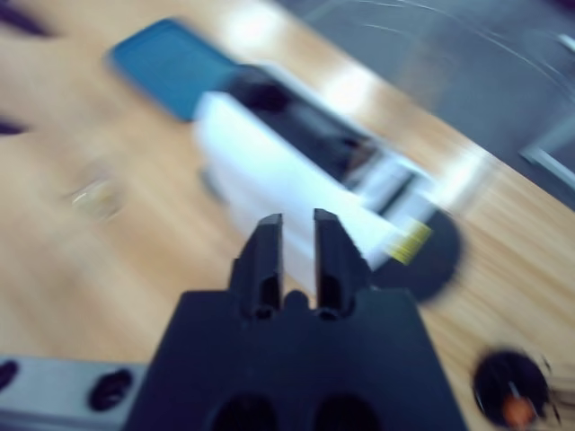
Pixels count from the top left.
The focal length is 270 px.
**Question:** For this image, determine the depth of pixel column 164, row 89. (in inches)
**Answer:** It's 18.8 in away.

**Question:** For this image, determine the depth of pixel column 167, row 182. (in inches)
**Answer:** It's 16.4 in away.

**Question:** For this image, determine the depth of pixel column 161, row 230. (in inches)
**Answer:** It's 15.3 in away.

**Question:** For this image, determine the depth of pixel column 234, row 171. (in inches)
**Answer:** It's 9.5 in away.

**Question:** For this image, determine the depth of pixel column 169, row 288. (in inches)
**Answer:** It's 14.3 in away.

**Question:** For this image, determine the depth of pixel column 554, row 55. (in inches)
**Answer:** It's 75.2 in away.

